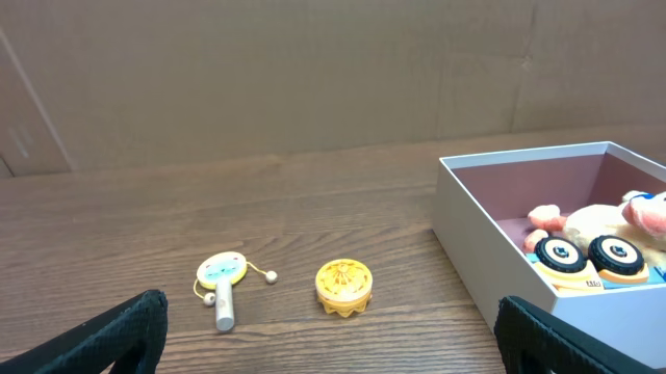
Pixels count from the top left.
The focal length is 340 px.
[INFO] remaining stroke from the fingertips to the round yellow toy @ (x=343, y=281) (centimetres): 17
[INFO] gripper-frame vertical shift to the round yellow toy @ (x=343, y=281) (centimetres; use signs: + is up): -14
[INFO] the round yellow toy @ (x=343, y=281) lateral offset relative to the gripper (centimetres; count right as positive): +1
